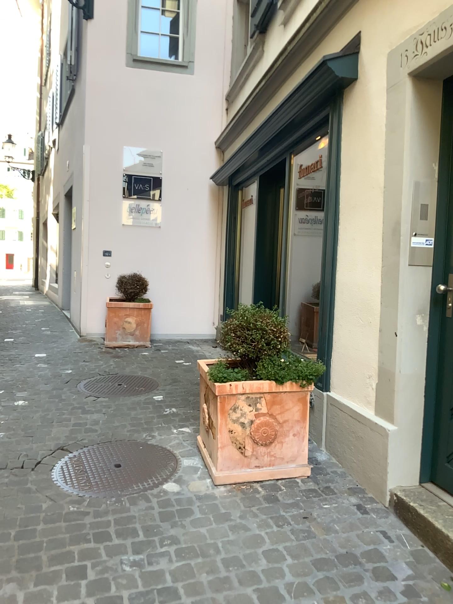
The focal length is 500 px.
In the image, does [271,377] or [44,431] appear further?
[44,431]

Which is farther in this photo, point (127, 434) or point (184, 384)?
point (184, 384)

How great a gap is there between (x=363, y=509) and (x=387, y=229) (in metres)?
1.42

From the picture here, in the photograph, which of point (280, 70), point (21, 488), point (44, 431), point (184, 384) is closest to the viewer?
point (21, 488)

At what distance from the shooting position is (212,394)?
9.58 feet

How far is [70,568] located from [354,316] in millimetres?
1950

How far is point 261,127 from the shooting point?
4273mm

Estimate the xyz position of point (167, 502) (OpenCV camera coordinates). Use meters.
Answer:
(-0.30, 1.02, 2.53)

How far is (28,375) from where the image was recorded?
15.3ft

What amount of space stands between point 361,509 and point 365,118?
2.12 meters

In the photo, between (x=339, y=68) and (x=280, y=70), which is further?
(x=280, y=70)

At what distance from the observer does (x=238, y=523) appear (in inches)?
92.5

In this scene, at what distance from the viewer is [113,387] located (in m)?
4.43

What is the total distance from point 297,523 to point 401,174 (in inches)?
69.3

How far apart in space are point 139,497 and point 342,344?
146 cm

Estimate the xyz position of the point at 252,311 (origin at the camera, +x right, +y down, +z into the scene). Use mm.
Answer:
(143, 64, 2879)

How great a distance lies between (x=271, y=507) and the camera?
8.22 ft

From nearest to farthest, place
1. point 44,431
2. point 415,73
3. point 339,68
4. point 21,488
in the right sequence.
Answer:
1. point 415,73
2. point 21,488
3. point 339,68
4. point 44,431

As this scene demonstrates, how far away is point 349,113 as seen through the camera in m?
3.02

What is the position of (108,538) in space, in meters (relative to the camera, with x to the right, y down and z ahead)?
(-0.53, 1.05, 2.22)

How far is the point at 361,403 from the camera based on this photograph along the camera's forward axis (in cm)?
288

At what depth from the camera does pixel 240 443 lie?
273cm

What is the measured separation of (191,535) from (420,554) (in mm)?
998
